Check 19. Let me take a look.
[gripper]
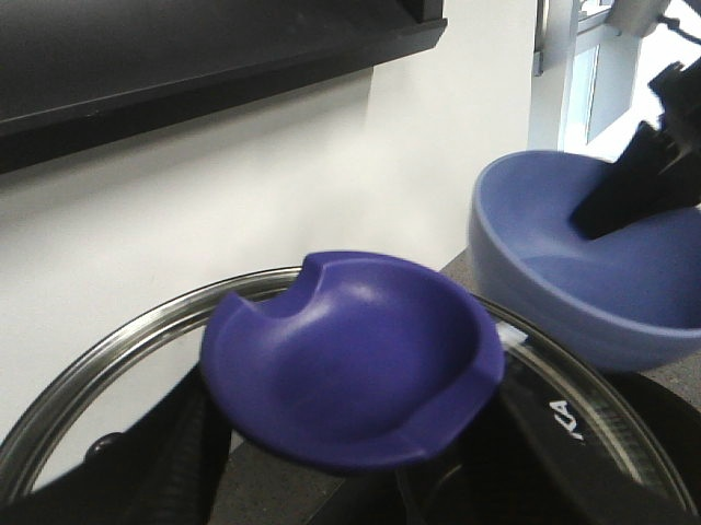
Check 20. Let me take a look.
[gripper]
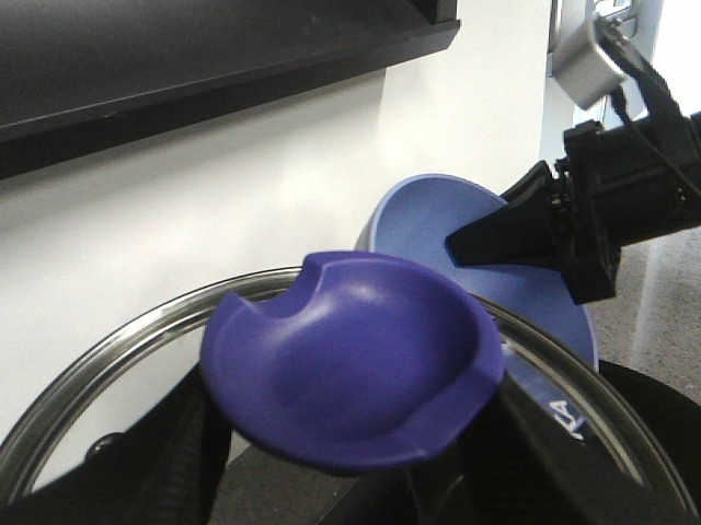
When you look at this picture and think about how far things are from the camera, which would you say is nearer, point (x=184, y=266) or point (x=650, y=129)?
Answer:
point (x=650, y=129)
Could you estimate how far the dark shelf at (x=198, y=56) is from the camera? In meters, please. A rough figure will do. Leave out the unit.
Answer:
0.29
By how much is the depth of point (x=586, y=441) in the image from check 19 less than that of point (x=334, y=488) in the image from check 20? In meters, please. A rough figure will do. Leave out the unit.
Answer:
0.35
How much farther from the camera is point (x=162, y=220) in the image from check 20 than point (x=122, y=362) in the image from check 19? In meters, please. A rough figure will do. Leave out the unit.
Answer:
0.18
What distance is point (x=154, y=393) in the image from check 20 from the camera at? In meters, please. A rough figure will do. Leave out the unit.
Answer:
0.09
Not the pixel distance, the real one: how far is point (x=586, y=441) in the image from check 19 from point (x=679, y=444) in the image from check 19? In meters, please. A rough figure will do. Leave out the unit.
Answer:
0.30
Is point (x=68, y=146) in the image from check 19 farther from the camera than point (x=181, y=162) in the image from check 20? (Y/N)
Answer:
N
